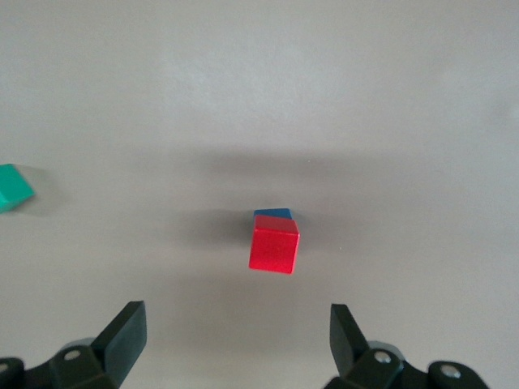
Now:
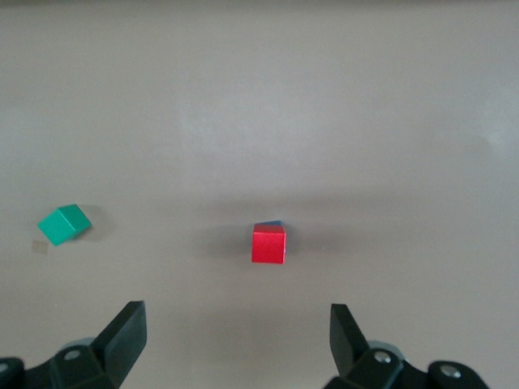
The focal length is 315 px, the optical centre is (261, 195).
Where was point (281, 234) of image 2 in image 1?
[293, 235]
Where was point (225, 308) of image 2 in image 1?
[208, 311]
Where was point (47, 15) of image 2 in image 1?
out of view
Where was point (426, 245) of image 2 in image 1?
[471, 254]
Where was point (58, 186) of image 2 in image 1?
out of view
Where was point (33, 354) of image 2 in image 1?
out of view
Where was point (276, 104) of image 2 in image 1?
[300, 48]
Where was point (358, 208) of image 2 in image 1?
[392, 201]
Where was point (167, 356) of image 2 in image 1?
hidden
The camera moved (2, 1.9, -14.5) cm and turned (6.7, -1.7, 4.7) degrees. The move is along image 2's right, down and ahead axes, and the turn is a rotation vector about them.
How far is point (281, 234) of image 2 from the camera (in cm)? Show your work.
Same point in image 1: (293, 235)
Lens distortion: small
With the camera's turn undone = (293, 235) rotated by (-6.7, 1.7, -4.7) degrees = (308, 270)
Parallax in y = 270 - 234 = 36 px
Pixels from centre = 270 - 195 = 75 px
Depth = (focal length * move down - pixels from centre * move ahead) / parallax = (315 * 1.9 - 75 * (-14.5)) / 36 = (598.5 - (-1087.5)) / 36 = 1686 / 36 = 46.8 cm
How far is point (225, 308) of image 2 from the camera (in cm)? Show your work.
Same point in image 1: (208, 311)
Lens distortion: small
With the camera's turn undone = (208, 311) rotated by (-6.7, 1.7, -4.7) degrees = (227, 358)
Parallax in y = 358 - 308 = 50 px
Pixels from centre = 358 - 195 = 163 px
Depth = (focal length * move down - pixels from centre * move ahead) / parallax = (315 * 1.9 - 163 * (-14.5)) / 50 = (598.5 - (-2363.5)) / 50 = 2962 / 50 = 59.2 cm
